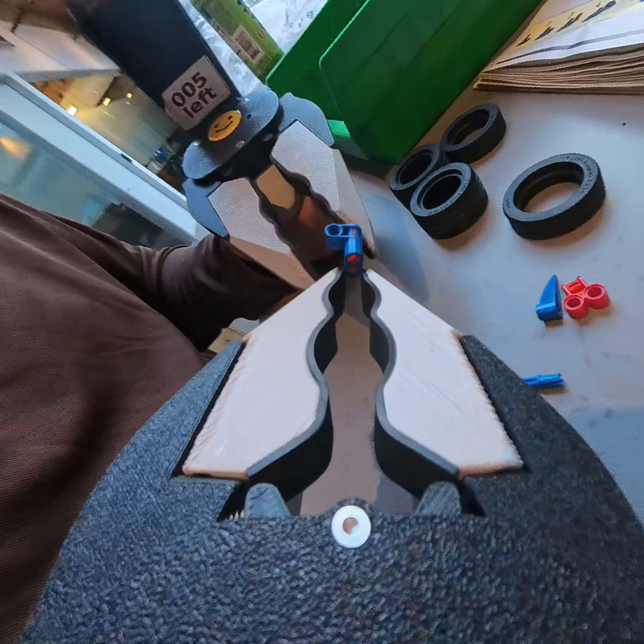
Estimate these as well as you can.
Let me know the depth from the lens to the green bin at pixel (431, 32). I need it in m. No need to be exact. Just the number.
0.24
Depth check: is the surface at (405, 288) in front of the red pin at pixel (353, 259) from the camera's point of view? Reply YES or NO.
NO
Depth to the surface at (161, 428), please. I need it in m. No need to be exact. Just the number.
0.08
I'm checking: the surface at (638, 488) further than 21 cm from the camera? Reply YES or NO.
NO
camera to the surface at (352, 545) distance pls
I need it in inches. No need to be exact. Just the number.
2
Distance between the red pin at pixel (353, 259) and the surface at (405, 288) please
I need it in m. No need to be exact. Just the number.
0.09
